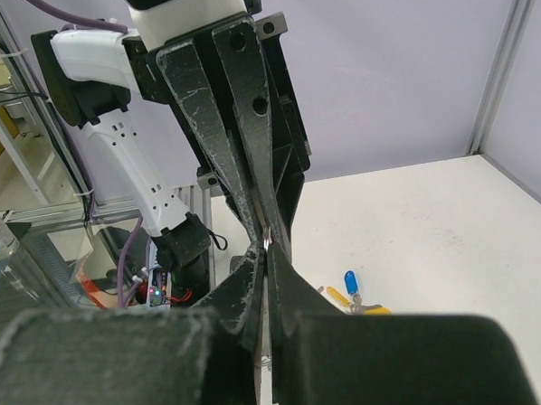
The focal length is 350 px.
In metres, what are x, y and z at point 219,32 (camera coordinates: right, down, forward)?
(-0.024, -0.081, 0.168)

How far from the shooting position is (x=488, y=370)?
0.031 m

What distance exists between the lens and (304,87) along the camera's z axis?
2.586 ft

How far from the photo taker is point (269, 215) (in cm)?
17.4

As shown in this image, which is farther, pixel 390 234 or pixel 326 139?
pixel 326 139

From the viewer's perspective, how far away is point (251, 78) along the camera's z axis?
173 millimetres

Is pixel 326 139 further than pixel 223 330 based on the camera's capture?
Yes

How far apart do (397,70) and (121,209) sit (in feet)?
2.359

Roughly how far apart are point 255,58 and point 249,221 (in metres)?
0.079

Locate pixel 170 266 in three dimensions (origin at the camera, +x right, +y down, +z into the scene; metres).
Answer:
(-0.162, 0.103, 0.569)

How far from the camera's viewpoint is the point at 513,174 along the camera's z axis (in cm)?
84.3

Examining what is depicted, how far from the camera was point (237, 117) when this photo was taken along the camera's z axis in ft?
0.584

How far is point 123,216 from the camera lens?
84.1 cm

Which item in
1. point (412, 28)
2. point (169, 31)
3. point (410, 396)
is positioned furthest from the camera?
point (412, 28)

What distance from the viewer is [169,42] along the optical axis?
172 mm

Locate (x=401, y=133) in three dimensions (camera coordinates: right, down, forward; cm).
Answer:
(33.4, -17.7, 90.0)

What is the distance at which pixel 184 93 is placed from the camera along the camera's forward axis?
6.92 inches

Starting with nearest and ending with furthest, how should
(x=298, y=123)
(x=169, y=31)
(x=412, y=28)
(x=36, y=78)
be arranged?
(x=169, y=31) < (x=298, y=123) < (x=36, y=78) < (x=412, y=28)

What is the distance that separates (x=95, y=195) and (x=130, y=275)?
28.6 cm

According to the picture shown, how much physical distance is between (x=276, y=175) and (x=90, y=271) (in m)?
0.956

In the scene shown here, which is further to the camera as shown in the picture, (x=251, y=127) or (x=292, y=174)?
(x=292, y=174)

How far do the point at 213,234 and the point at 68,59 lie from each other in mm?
387

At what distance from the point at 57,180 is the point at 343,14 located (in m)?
2.152
